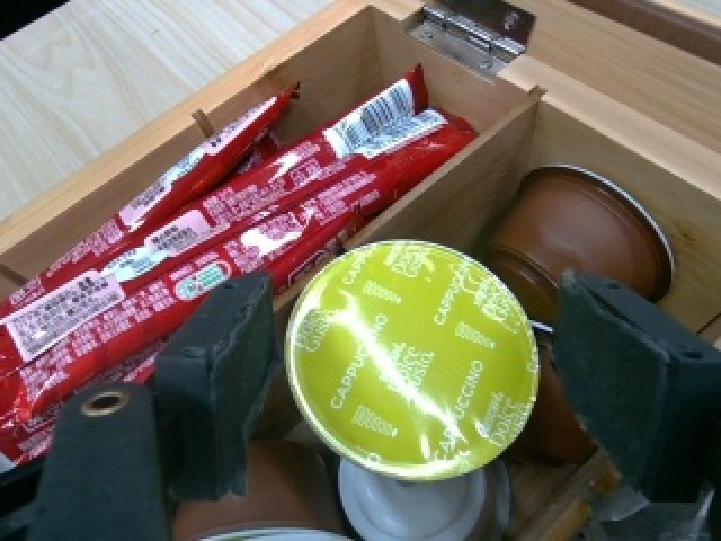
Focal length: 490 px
[request] From where the camera is, is the point at column 354, row 287 the more distant one compared to the point at column 521, row 165? Reply YES or NO.
[reply] NO.
[request] Which is farther from the spot the photo was taken from, the point at column 532, row 289 or the point at column 109, row 346?
[reply] point at column 532, row 289
[request] Compared with the point at column 674, row 271, is the point at column 426, row 68 farther from the camera? Reply YES or NO.
[reply] YES.
[request] Report the depth value at the point at column 104, row 140. Answer in cm.
[reply] 26.4
[request] Judging from the image, how far is the point at column 426, row 68 from the point at column 532, row 289 (cm)?
[reply] 7.9
[request] The point at column 104, row 140 from the point at column 674, row 271, distance (cm)?
[reply] 26.8
[request] Work out how far the point at column 354, row 287 is from the point at column 109, row 346. Answer in cm.
[reply] 5.5
